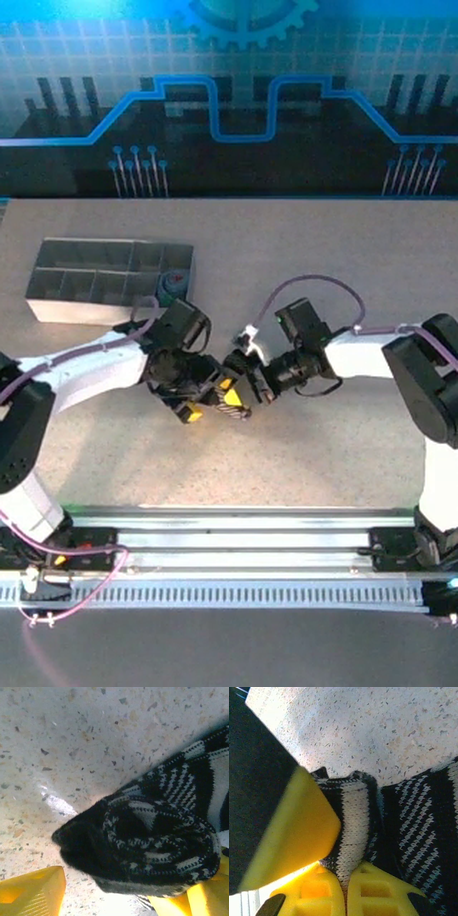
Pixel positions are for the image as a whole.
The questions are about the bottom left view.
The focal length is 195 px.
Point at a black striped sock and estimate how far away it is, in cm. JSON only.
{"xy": [162, 836], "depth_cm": 7.8}
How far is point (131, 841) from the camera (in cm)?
7.6
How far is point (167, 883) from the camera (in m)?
0.069
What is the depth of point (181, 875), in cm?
6.9
